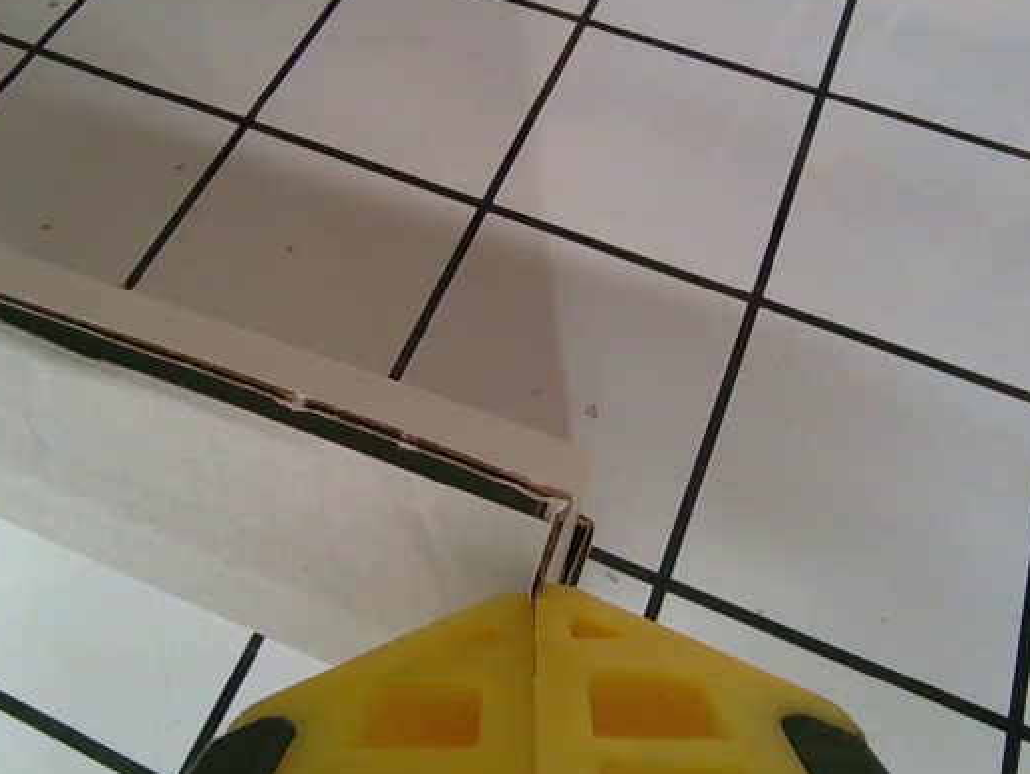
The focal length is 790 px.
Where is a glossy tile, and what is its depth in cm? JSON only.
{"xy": [688, 140], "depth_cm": 29.5}
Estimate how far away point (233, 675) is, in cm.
21.5
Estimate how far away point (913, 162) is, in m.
0.291
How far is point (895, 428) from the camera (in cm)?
24.6
